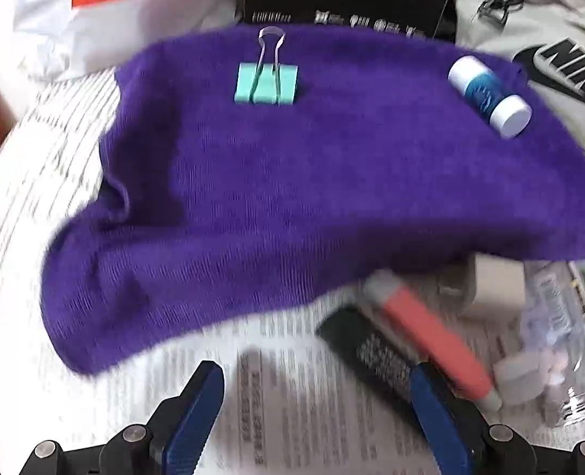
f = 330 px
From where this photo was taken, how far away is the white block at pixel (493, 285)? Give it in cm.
13.0 centimetres
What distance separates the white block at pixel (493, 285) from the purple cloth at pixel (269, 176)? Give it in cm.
12.9 centimetres
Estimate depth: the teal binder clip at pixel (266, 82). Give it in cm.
21.5 centimetres
